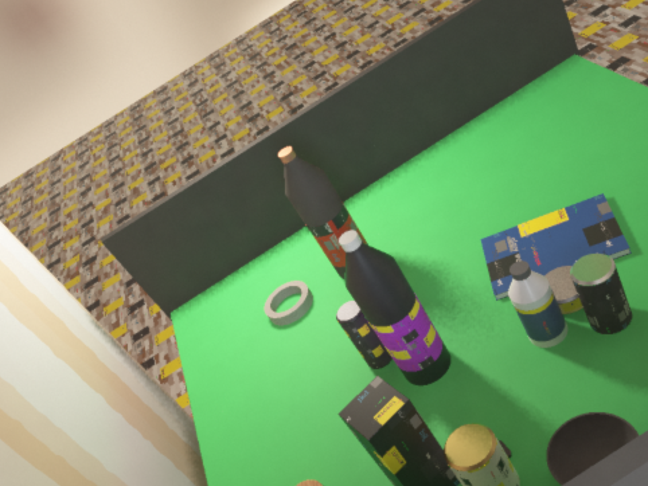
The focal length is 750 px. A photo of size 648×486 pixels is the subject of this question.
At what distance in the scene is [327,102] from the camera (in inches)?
65.85

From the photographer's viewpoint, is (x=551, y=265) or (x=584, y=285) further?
(x=551, y=265)

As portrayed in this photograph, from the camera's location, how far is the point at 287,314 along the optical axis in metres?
1.542

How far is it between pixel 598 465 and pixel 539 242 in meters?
0.878

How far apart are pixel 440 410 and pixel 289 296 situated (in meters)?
0.523

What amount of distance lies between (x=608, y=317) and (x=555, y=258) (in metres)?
0.207

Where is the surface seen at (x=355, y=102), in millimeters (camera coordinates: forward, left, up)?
(1692, -72, 316)

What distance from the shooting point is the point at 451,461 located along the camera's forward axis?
988 millimetres

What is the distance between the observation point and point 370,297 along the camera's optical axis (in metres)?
1.135

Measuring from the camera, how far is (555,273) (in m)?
1.251

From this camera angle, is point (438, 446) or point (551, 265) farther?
point (551, 265)

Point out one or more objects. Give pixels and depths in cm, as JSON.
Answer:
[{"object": "bottle", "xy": [394, 312], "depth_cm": 115.5}, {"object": "can", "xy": [601, 293], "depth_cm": 109.1}]

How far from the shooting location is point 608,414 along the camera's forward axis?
1.004 meters

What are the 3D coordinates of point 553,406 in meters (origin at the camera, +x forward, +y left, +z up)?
(1.105, -0.343, -0.244)

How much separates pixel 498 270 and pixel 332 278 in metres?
0.386

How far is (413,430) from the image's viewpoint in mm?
999

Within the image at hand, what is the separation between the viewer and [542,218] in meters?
1.402
